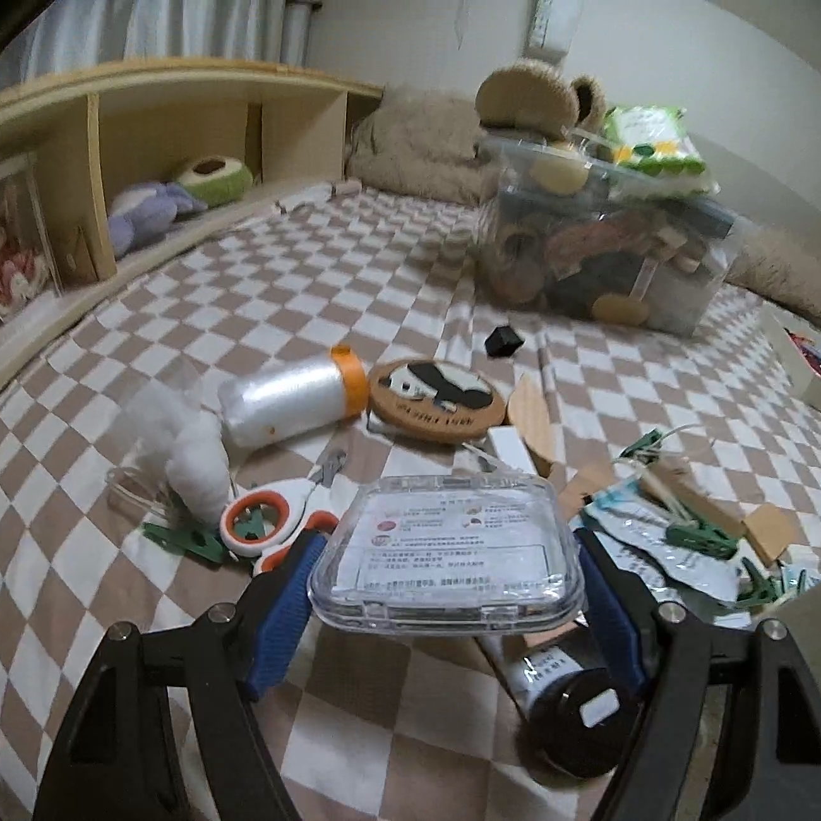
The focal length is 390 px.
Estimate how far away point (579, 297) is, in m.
0.44
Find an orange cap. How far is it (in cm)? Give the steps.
Position in the image: (353, 374)
Endpoints: (344, 345), (359, 413)
Apparent size = √((359 - 344)² + (413 - 345)²) = 70 px
True size ≈ 4.4 cm
Distance = focal length × true size / apparent size = 390 × 4.4 / 70 = 24.5 cm
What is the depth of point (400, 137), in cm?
73.5
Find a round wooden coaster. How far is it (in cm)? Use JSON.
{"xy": [437, 400], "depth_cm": 26.0}
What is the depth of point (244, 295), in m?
0.35
